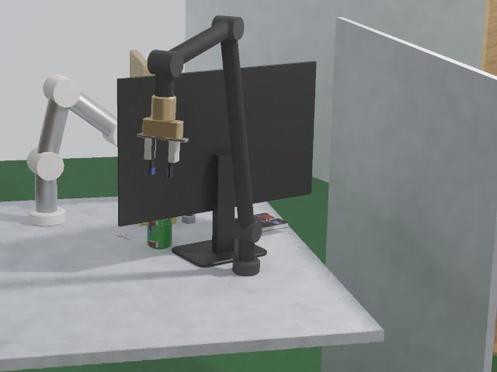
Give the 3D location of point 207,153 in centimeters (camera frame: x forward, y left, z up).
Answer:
(292.4, 10.6, 8.4)

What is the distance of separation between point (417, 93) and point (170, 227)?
0.75 m

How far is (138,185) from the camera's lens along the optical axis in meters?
2.83

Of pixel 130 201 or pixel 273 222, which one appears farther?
pixel 273 222

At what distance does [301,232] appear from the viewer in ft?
20.64

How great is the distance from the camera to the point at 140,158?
9.224 ft

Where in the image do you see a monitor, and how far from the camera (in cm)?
[209,151], 292.5 cm

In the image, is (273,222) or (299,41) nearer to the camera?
(273,222)

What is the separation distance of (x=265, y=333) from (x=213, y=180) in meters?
0.58

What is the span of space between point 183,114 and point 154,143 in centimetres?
41.8

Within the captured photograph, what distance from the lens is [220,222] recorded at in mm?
2965

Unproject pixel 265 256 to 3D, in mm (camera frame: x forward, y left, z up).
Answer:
(3003, -47, -190)

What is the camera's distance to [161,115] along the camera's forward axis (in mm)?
2394

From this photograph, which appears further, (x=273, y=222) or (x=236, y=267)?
(x=273, y=222)

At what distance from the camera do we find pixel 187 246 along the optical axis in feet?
9.97

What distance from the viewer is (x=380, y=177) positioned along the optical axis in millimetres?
3226

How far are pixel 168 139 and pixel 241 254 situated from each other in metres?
0.54

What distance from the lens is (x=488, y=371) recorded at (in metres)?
2.62
